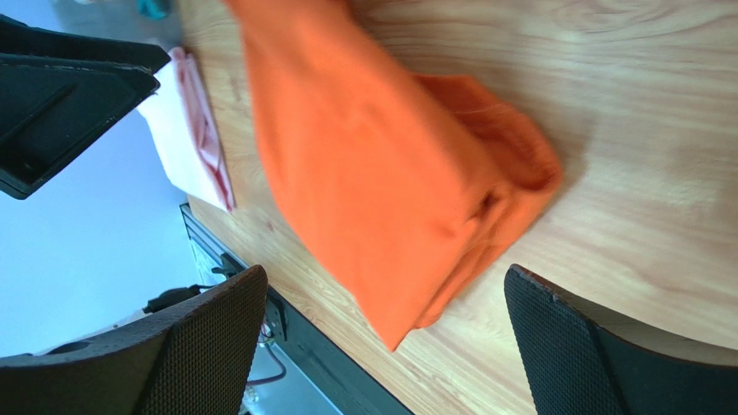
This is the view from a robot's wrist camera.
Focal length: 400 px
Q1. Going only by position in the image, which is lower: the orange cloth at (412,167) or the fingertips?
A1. the fingertips

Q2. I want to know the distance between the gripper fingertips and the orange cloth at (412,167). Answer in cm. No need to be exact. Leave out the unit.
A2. 7

